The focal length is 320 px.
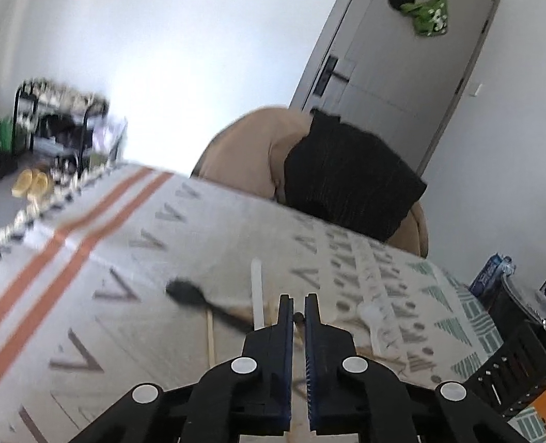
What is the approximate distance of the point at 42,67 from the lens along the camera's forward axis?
1.468 meters

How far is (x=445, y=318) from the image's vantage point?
16.95 inches

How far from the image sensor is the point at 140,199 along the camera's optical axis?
42.2 centimetres

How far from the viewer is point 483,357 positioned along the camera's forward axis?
1.203 feet

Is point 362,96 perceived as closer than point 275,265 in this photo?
No

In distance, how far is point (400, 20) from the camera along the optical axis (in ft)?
4.472

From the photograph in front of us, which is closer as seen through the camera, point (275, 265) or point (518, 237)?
point (275, 265)

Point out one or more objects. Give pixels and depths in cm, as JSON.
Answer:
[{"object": "shoe rack", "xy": [63, 121], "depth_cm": 147.8}, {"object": "black spoon", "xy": [187, 292], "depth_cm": 29.9}]

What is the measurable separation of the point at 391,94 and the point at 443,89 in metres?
0.336

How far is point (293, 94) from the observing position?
5.254 feet

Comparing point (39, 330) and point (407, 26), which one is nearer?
point (39, 330)

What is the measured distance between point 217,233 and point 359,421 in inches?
14.60

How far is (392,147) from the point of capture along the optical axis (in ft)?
5.630

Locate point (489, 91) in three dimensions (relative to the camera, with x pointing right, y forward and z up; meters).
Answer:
(1.106, 1.259, 0.685)

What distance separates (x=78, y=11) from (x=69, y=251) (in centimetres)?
192.4

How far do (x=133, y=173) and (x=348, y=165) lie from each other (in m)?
0.406

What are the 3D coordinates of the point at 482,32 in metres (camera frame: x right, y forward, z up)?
(1.215, 1.329, 1.140)

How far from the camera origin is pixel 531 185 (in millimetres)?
908
